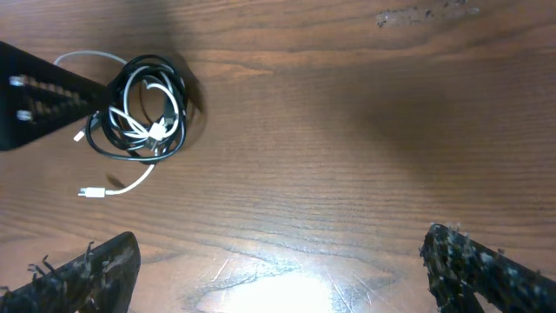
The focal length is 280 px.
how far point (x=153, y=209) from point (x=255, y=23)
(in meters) Approximately 0.217 m.
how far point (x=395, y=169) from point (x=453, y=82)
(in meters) Approximately 0.086 m.
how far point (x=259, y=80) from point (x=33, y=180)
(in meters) Approximately 0.305 m.
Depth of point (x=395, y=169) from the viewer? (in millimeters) Maybe 233 mm.
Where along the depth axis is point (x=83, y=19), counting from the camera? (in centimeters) Roughly 35.6 cm.
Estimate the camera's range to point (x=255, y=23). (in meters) I'd say 0.288 m.
